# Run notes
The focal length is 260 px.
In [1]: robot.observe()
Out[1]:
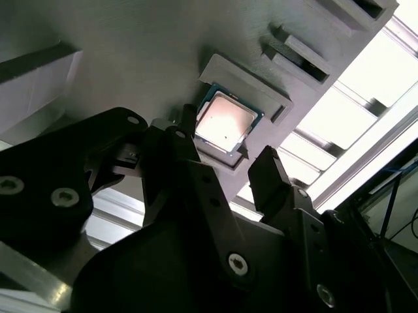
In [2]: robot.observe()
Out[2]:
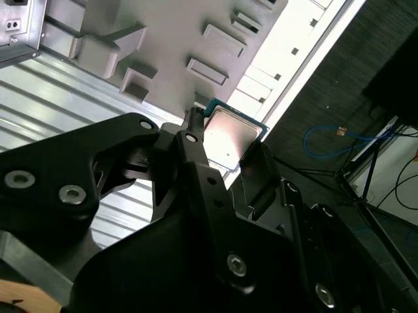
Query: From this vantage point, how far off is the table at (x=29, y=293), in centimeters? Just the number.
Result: 85.3
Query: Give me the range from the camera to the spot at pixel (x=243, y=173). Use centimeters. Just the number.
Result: 15.3
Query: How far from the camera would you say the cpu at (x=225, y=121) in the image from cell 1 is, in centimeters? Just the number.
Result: 16.2
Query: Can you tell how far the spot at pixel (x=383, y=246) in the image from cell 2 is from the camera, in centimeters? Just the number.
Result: 105.4
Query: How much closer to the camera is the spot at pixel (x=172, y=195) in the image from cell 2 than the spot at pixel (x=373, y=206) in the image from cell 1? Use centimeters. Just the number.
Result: 108.6
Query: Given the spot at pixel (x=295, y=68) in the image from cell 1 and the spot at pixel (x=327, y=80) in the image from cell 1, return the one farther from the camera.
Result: spot at pixel (x=327, y=80) in the image from cell 1
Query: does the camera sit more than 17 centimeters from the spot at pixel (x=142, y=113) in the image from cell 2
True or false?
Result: true
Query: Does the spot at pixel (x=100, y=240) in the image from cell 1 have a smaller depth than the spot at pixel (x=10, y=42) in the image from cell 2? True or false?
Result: true
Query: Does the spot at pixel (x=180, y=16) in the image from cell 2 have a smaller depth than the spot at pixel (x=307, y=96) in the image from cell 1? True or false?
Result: false
